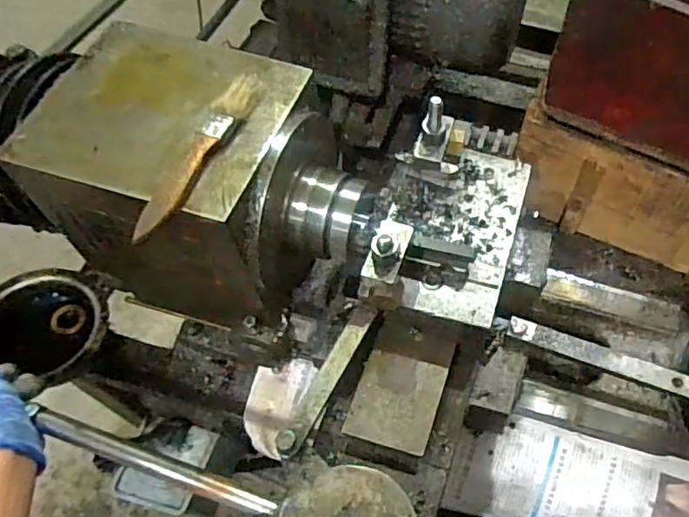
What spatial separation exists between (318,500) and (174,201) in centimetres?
23.3

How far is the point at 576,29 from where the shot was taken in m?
0.515

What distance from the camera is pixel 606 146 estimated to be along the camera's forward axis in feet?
1.931

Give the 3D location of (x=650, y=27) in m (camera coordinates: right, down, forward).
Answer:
(0.260, -0.196, 0.465)

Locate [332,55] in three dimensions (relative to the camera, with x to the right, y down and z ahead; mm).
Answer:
(-7, -221, 661)

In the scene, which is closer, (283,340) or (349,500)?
(349,500)

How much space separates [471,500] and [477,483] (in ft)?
0.065

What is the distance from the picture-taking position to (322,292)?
1.967 feet

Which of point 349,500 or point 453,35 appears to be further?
point 453,35

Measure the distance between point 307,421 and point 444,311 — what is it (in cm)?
13.7

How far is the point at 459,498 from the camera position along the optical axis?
57.1 cm

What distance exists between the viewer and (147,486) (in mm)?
675

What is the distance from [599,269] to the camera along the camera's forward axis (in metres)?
0.689

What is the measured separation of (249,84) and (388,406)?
0.887ft

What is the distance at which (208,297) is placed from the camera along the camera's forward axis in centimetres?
54.2

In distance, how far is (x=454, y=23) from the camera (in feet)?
2.099

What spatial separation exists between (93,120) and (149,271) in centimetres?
13.5

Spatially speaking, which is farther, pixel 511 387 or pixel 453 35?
pixel 453 35

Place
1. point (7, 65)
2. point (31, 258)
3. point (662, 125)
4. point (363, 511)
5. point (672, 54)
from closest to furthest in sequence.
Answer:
point (363, 511), point (672, 54), point (662, 125), point (7, 65), point (31, 258)

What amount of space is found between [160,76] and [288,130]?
11.4 centimetres

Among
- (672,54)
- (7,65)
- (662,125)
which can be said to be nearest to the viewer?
(672,54)

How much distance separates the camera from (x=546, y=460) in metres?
0.550

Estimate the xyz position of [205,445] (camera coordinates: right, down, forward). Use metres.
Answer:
(-0.152, 0.216, 0.695)
